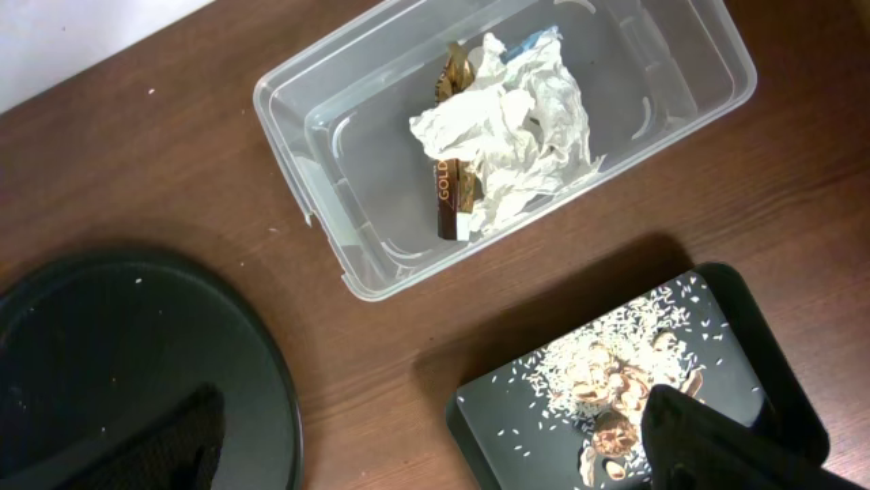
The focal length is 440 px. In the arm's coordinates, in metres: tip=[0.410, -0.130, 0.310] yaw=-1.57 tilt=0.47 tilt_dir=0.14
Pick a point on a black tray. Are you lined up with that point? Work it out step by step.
Black tray: at (751, 389)
Going straight down, the gripper lands at: (456, 295)
Offset right in the image ≈ 0.260 m
Offset up in the image ≈ -0.080 m
Image right, in the arm's axes = (cos(yaw), sin(yaw)) = (cos(-1.57), sin(-1.57)) = (0.001, -1.000)
Image up, in the arm's axes = (-sin(yaw), cos(yaw)) = (1.000, 0.001)
Move = offset right × image right + offset up × image up = 0.260 × (0.001, -1.000) + (-0.080) × (1.000, 0.001) = (-0.080, -0.260) m
New position = tip + move = (0.410, -0.130) + (-0.080, -0.260) = (0.330, -0.390) m
Length of the move = √((-0.080)² + (-0.260)²) = 0.272 m
Lined up (within 0.02 m)? 0.272 ≥ 0.02, so no
